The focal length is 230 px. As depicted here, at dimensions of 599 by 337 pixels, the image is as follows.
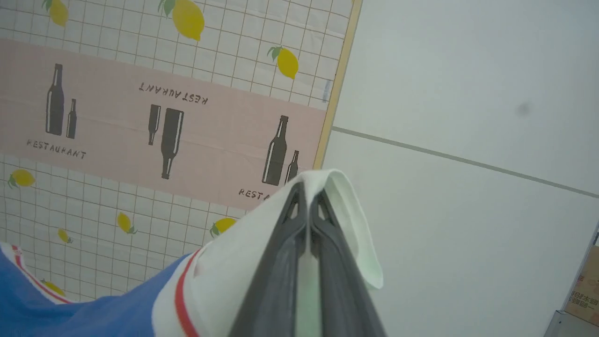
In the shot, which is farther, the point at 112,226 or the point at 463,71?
the point at 463,71

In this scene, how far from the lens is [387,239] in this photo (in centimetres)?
82.6

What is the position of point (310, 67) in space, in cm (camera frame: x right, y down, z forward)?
(2.6, -24.3, 56.1)

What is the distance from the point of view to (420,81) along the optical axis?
29.17 inches

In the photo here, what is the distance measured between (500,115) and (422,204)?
400 millimetres

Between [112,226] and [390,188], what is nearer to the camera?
[112,226]

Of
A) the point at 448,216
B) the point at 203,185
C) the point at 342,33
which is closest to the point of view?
the point at 342,33

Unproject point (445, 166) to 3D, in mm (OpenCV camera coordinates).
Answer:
(504, 0, 792)

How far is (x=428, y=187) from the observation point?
0.802 m

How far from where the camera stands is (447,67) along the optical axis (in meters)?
0.735

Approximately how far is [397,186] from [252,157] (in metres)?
0.511

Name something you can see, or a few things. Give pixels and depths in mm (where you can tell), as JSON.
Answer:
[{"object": "tablecloth", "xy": [116, 117], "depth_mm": 574}, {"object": "cardboard box", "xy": [584, 286]}, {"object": "garment", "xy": [224, 267]}]

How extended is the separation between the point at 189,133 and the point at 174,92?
0.106 m

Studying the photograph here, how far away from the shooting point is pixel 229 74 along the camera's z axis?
562 mm

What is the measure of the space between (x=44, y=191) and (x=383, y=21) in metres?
1.102

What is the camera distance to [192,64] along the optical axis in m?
0.557

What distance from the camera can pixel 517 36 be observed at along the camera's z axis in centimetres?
71.9

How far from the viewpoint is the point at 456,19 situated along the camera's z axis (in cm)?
70.8
